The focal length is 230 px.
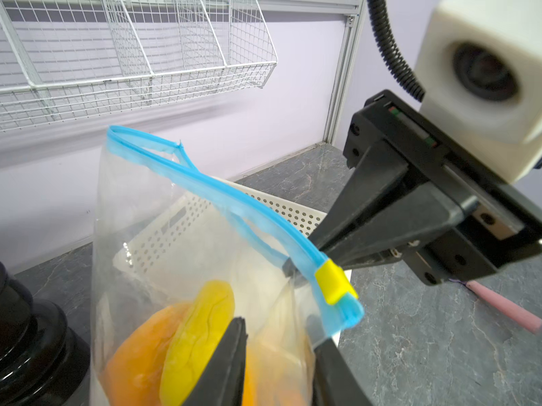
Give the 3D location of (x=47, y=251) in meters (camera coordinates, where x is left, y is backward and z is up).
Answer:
(0.442, -0.453, -0.090)

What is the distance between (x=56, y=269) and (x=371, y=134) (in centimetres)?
56.5

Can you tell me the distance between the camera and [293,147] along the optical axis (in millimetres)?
823

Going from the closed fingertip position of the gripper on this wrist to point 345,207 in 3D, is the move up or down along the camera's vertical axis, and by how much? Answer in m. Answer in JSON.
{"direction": "up", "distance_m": 0.047}

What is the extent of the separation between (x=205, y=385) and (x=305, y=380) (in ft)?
0.107

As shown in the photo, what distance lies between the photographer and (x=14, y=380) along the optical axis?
0.230 metres

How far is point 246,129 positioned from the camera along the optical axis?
0.646 m

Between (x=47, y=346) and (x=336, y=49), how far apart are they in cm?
90.5

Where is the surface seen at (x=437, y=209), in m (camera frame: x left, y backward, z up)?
(-0.071, -0.097, -0.003)

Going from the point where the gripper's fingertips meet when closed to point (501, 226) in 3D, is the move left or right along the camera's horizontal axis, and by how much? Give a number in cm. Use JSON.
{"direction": "right", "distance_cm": 9.8}

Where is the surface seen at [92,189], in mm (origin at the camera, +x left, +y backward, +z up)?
(361, -462, 26)

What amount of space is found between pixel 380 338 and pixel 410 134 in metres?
0.363

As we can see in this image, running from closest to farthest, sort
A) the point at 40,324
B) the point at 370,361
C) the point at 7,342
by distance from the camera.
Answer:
the point at 7,342 < the point at 40,324 < the point at 370,361

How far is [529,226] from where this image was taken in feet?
0.307

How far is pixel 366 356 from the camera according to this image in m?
0.349

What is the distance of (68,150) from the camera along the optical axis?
0.408 meters

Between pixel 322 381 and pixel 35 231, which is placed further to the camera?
pixel 35 231

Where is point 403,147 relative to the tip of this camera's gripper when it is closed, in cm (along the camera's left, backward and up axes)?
(-6.4, -1.5, 7.5)

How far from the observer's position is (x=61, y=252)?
455 millimetres

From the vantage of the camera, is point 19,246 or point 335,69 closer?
point 19,246

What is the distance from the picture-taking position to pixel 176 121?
510 mm

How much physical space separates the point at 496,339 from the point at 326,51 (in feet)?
2.489

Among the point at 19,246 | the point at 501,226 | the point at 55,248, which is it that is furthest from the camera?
the point at 55,248

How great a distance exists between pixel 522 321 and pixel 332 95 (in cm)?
73.7

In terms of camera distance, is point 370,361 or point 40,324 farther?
point 370,361

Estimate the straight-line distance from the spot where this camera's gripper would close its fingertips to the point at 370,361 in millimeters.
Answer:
337

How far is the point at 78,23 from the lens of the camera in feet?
1.113
